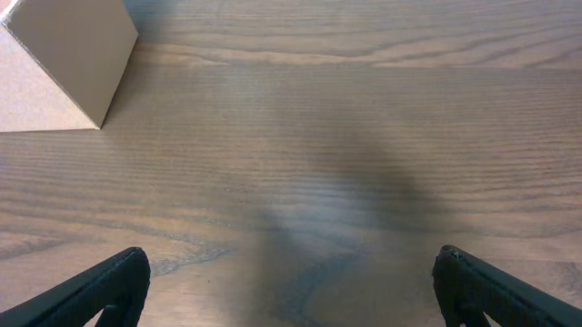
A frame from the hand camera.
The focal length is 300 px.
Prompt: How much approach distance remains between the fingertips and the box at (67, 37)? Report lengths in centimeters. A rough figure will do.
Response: 16

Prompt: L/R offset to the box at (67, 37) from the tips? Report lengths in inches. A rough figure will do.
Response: left: 6

